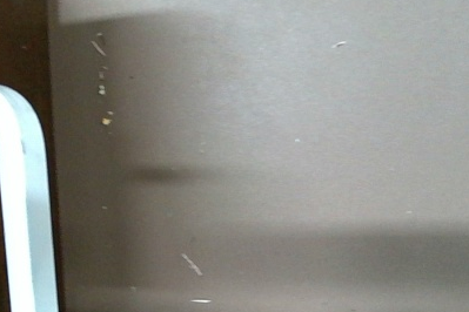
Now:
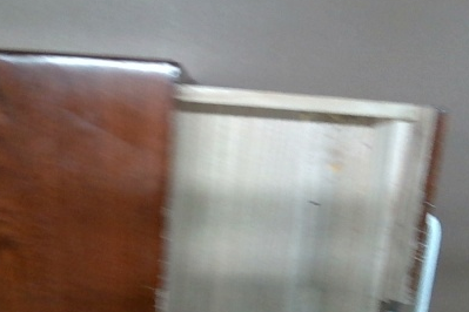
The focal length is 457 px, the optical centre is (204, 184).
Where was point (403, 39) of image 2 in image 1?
out of view
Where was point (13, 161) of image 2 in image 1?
out of view
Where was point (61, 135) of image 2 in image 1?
out of view
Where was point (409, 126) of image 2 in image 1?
out of view
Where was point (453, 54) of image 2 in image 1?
out of view
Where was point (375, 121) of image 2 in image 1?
out of view
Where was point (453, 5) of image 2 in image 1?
out of view
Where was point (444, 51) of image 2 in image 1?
out of view
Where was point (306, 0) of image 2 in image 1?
out of view
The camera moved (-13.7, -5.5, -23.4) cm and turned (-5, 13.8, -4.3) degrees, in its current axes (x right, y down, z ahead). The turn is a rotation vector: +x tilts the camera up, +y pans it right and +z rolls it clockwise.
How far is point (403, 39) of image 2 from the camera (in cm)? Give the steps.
Match in image 1: out of view, so can't triangulate
Estimated depth: about 45.8 cm
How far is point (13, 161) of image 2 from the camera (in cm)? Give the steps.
Match in image 1: out of view, so can't triangulate
Estimated depth: about 27.2 cm
